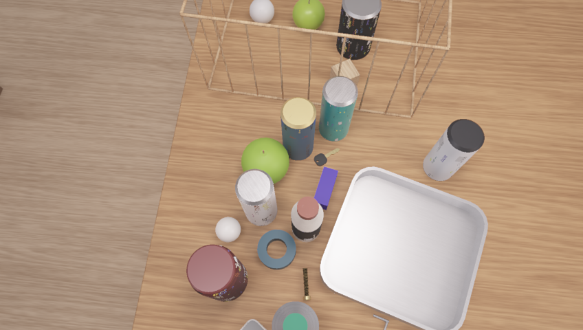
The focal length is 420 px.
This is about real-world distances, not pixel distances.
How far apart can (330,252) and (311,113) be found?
8.88 inches

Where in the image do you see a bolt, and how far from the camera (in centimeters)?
[306, 285], 65.2 centimeters

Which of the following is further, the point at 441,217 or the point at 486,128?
the point at 486,128

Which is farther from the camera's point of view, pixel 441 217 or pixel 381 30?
pixel 381 30

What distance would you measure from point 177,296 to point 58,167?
95.9 centimetres

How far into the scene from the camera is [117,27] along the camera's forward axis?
1589 mm

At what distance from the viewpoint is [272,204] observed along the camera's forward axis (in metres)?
0.619

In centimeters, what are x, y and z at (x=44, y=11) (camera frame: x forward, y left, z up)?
(162.0, 94.7, 58.9)

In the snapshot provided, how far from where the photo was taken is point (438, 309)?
2.107 feet

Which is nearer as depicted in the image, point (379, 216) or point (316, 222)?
point (316, 222)

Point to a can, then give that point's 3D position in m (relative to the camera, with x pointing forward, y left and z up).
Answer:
(337, 107), at (0.629, -0.068, 0.085)

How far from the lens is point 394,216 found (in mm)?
695

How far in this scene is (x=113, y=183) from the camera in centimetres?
136.6

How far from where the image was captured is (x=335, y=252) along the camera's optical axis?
2.215 feet

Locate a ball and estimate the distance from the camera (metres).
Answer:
[262,11], 0.800 metres

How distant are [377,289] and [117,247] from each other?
92.4 centimetres

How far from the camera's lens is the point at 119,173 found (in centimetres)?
137.8

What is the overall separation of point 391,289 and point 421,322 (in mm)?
63

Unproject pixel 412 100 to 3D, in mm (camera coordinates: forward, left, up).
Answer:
(769, -219, 117)

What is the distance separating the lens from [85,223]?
1320 millimetres
